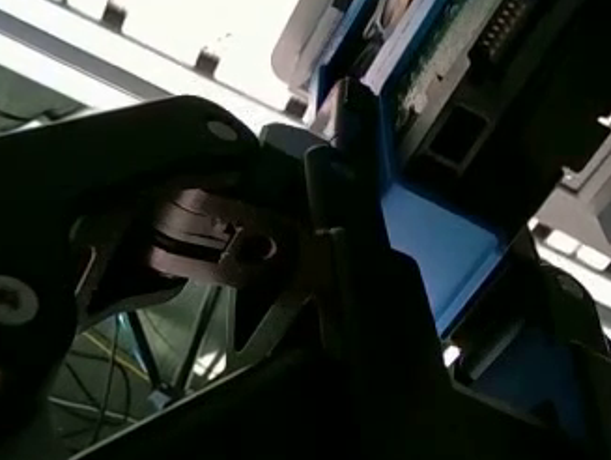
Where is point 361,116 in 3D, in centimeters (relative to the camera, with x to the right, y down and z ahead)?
(1.1, -2.2, 14.5)

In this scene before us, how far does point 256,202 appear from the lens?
11.2 cm

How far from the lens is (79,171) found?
92 millimetres

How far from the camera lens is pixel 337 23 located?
25.2cm

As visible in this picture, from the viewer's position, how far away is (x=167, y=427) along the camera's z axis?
0.07m

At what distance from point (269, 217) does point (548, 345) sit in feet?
0.15

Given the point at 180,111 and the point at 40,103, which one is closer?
the point at 180,111

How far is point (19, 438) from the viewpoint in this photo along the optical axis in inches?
2.84

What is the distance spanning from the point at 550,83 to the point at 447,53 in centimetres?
2.2

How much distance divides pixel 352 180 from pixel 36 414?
2.34 inches

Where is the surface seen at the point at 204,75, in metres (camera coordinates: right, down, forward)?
(-0.040, -0.062, 0.300)

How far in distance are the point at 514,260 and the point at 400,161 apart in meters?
0.03

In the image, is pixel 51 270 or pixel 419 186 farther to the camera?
pixel 419 186

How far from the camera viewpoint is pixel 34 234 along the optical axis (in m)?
0.08

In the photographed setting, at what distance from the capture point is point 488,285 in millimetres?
133

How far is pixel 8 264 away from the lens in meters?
0.08

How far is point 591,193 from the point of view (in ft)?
0.95

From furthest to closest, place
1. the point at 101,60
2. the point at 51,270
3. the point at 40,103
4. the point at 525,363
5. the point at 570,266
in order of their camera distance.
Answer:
the point at 40,103 → the point at 570,266 → the point at 101,60 → the point at 525,363 → the point at 51,270

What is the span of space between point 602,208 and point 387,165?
196 mm

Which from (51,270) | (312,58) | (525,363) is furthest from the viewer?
(312,58)

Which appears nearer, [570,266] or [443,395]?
[443,395]

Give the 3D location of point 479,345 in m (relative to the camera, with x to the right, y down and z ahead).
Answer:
(0.030, 0.020, 0.128)

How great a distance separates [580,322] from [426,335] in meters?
0.04
